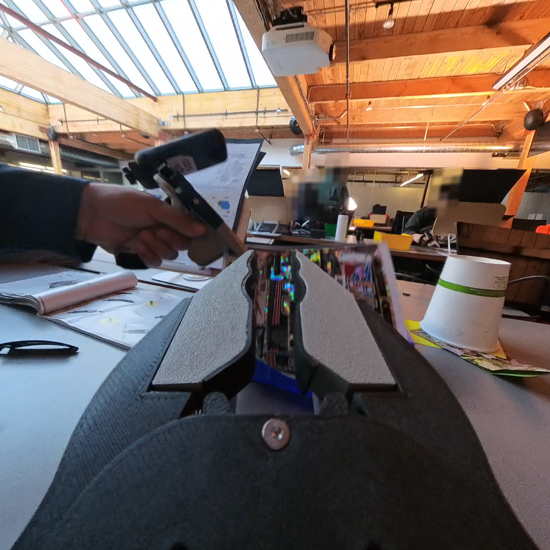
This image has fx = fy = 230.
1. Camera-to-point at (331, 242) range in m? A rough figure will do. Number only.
1.7
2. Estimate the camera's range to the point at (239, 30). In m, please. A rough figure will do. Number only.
4.8
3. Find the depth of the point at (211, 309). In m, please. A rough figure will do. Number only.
0.1
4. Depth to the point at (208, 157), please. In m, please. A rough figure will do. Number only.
0.3
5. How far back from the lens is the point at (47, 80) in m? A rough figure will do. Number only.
4.3
